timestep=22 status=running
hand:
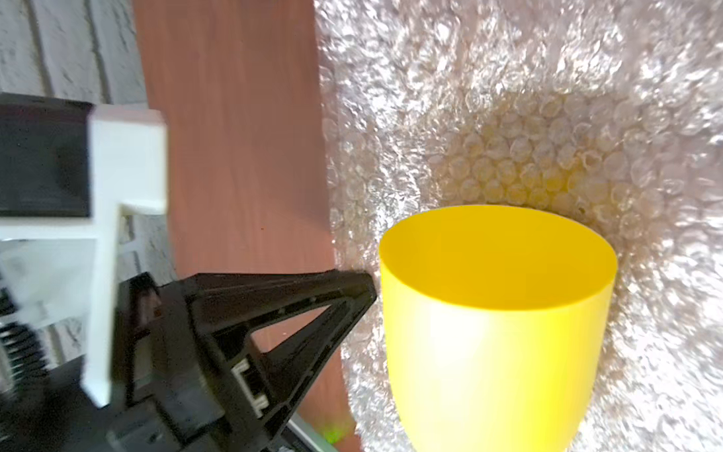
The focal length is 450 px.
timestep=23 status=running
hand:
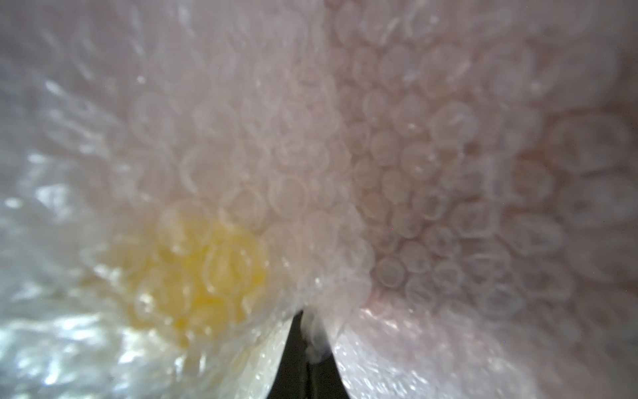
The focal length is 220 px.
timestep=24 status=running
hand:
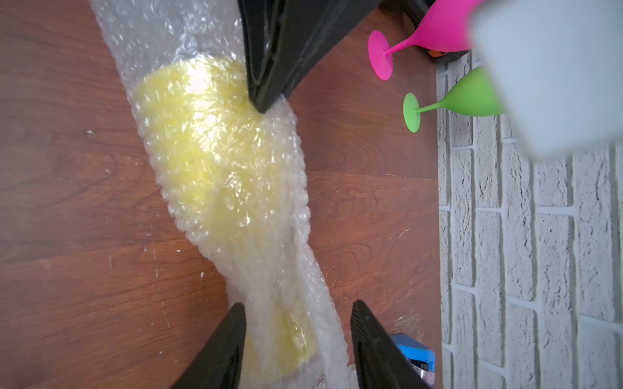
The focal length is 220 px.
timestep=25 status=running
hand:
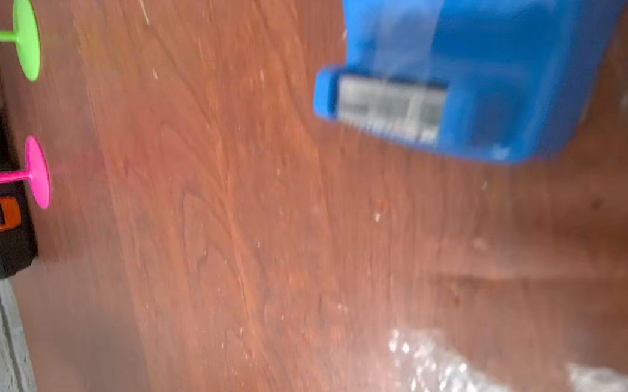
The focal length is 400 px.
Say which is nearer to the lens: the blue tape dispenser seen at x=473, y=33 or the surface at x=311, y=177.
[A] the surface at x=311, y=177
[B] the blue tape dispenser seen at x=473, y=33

B

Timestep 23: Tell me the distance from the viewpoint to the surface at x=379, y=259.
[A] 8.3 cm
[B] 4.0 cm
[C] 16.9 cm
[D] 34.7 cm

A

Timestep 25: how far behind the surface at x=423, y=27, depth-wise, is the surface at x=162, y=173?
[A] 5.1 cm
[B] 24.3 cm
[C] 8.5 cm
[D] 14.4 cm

D

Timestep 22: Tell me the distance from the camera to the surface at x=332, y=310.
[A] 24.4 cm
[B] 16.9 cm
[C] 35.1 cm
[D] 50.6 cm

A

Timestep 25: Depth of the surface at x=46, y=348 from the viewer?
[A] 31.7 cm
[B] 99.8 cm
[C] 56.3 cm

C

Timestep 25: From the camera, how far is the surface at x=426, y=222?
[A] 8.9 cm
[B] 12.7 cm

B

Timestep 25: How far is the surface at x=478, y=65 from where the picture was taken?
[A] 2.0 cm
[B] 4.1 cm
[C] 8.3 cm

C

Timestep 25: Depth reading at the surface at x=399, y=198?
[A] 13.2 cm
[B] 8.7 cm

A

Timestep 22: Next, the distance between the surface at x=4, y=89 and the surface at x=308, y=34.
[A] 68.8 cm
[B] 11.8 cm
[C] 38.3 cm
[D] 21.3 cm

C

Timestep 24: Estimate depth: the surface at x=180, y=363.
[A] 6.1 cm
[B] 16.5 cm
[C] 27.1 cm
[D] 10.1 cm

B

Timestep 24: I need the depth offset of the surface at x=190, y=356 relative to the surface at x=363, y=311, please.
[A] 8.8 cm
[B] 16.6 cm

A

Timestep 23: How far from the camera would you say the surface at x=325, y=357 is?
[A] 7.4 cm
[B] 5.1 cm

A

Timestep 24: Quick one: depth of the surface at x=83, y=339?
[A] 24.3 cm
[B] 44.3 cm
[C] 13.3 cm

C

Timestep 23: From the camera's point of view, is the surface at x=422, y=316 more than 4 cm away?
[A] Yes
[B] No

A

